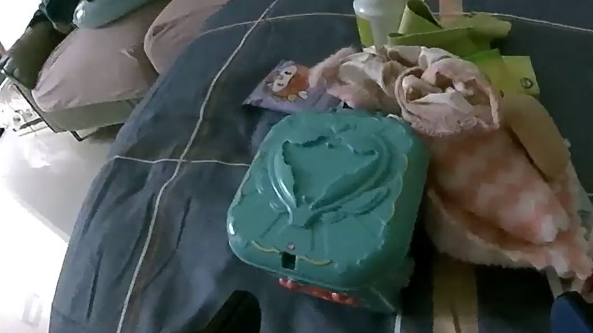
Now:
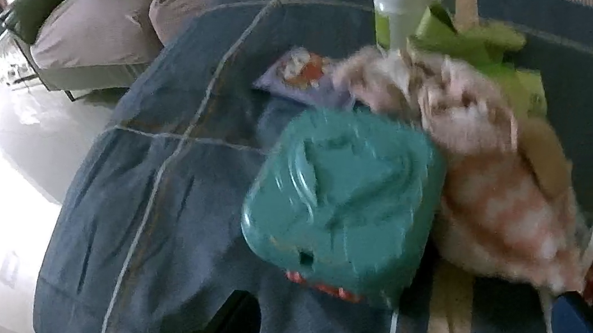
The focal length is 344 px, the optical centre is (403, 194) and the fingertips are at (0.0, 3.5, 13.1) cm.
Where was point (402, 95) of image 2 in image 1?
[379, 87]
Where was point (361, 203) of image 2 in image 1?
[339, 198]
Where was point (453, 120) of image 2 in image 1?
[429, 105]
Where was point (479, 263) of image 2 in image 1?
[475, 252]
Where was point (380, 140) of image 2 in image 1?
[357, 134]
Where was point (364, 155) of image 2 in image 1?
[341, 151]
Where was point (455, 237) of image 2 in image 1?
[448, 228]
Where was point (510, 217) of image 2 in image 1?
[504, 200]
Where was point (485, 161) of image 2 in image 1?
[471, 145]
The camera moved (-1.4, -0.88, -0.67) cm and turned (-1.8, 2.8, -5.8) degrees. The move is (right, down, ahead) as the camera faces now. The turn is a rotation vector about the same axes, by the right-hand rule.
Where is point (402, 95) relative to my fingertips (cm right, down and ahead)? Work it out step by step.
In image 1: (379, 87)
Lens distortion: small
Corrected for the turn = (379, 87) rotated by (1.8, -2.8, 5.8) degrees = (373, 72)
Shift in x = 373 - 402 = -29 px
Pixels from centre = 373 - 403 = -30 px
Depth = (focal length * move right - pixels from centre * move ahead) / shift = (344 * (-1.4) - (-30) * (-0.67)) / (-29) = (-481.6 - 20.1) / (-29) = -501.7 / (-29) = 17.3 cm
Right of the camera ~ -0.1 cm
Down from the camera ~ -5.2 cm
Offset = (right, down, depth) - fingertips = (-0.1, -5.2, 17.3) - (0.0, 3.5, 13.1) = (-0.1, -8.7, 4.2) cm
Would closing now pinch that exact spot? no
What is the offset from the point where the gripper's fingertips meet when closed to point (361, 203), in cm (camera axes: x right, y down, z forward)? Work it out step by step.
In image 1: (339, 198)
Lens distortion: small
Corrected for the turn = (339, 198) rotated by (1.8, -2.8, 5.8) degrees = (322, 180)
Shift in x = 322 - 361 = -39 px
Pixels from centre = 322 - 403 = -81 px
Depth = (focal length * move right - pixels from centre * move ahead) / shift = (344 * (-1.4) - (-81) * (-0.67)) / (-39) = (-481.6 - 54.27) / (-39) = -535.87 / (-39) = 13.7 cm
Right of the camera = (x - centre x) * depth / focal length = (361 - 403) * 13.7 / 344 = -1.7 cm
Down from the camera = (y - centre y) * depth / focal length = (203 - 194) * 13.7 / 344 = 0.4 cm
Offset = (right, down, depth) - fingertips = (-1.7, 0.4, 13.7) - (0.0, 3.5, 13.1) = (-1.7, -3.1, 0.6) cm
Would closing now pinch that exact spot? no
